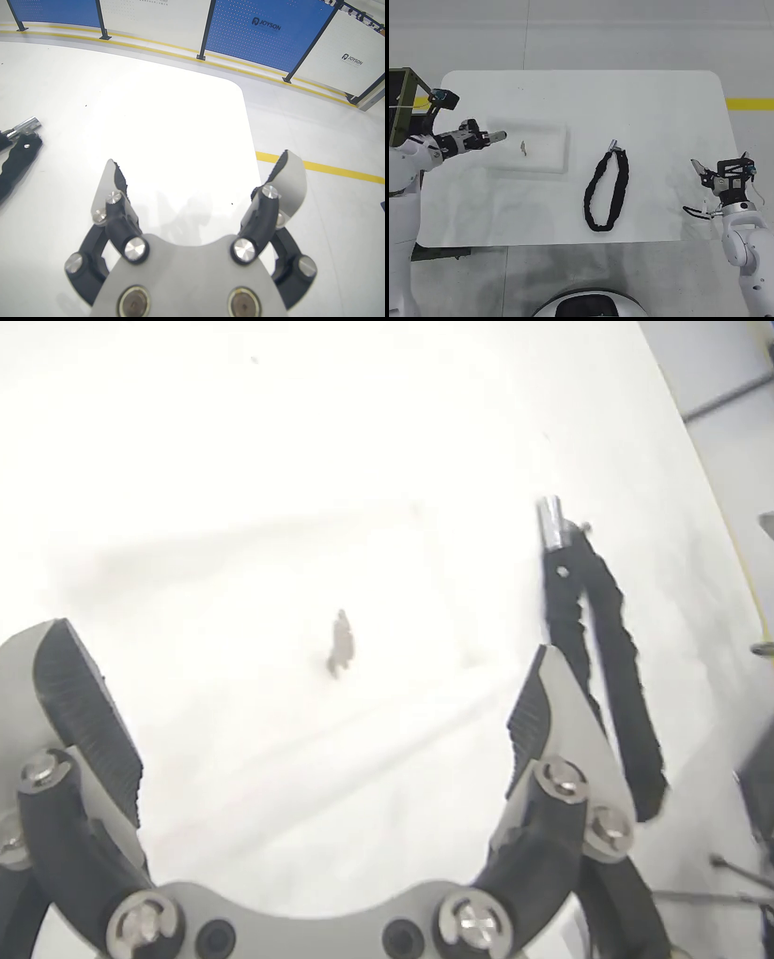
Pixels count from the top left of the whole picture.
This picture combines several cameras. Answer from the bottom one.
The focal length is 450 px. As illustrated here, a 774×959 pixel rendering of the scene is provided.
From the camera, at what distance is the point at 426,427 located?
362mm

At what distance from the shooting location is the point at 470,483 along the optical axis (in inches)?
15.07

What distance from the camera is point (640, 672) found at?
49.1 centimetres

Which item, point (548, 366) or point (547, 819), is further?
point (548, 366)

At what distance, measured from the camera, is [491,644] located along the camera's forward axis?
36.9cm

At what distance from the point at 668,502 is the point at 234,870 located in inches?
24.67

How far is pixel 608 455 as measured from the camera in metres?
0.525

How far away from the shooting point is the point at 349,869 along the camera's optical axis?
0.269 meters

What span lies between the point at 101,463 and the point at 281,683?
153mm

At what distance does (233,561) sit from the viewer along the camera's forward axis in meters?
0.242

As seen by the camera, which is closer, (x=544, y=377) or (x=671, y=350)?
(x=544, y=377)

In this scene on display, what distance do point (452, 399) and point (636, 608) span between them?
0.292 m

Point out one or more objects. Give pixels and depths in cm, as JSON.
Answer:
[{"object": "key", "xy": [339, 657], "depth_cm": 26.8}]

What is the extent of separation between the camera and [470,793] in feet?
1.096

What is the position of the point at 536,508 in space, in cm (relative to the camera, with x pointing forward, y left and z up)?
(43.3, -13.7, 12.2)

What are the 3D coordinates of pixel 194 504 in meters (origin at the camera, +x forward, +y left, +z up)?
(0.235, 0.107, 0.077)

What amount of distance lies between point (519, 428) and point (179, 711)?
1.308ft

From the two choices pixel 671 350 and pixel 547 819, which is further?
pixel 671 350
